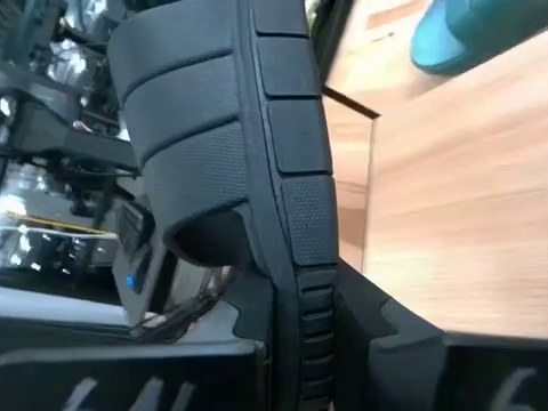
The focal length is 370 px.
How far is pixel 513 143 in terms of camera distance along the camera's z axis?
0.250 metres

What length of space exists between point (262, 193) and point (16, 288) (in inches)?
148.20

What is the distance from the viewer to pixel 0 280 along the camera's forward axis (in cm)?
305.0

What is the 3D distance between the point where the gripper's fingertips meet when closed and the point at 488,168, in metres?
0.210

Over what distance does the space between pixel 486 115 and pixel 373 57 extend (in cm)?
25.7

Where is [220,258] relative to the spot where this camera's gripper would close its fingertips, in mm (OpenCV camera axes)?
(-24, -2, 7)

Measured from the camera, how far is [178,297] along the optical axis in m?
0.876

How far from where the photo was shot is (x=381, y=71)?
47.1cm

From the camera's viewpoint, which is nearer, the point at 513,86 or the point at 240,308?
the point at 240,308

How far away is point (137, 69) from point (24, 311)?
12.096 feet

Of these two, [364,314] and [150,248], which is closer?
[364,314]

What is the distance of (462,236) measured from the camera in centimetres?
26.0

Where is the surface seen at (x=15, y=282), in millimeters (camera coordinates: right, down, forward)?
(-2233, 666, 3098)

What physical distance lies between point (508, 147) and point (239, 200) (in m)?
0.233

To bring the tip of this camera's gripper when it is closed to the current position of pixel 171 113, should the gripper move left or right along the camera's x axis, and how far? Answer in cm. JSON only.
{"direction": "left", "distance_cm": 3.4}

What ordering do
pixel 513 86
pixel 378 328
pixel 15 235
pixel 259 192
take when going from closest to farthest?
pixel 378 328 < pixel 259 192 < pixel 513 86 < pixel 15 235

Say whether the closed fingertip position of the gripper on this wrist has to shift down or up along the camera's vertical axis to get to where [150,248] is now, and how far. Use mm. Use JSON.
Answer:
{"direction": "down", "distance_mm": 93}

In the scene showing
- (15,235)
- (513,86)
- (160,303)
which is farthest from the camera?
(15,235)

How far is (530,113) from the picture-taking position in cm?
24.5

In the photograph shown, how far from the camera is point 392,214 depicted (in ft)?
1.062

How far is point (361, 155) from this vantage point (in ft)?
1.490

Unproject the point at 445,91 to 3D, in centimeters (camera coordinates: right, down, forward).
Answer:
(14.2, -9.4, 31.2)

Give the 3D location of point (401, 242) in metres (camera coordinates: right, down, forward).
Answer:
(0.103, 0.030, 0.306)

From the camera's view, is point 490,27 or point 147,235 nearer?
point 490,27

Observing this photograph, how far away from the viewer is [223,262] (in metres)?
0.118

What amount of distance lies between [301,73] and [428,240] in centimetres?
22.6

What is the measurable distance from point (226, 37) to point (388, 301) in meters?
0.076
